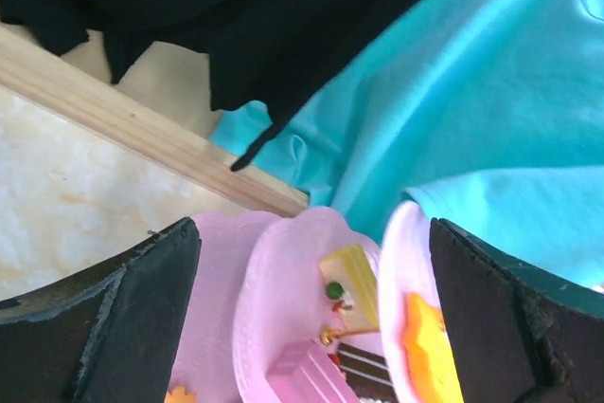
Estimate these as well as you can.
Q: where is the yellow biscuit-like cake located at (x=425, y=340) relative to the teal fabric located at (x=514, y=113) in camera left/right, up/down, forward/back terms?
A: Left 9.3 centimetres / down 13.5 centimetres / back 9.2 centimetres
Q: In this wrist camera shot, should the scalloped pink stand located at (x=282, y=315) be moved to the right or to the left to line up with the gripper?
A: Right
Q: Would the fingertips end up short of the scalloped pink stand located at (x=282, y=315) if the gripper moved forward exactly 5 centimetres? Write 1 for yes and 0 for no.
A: 0
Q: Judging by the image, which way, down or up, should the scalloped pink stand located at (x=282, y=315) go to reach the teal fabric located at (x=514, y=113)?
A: Up
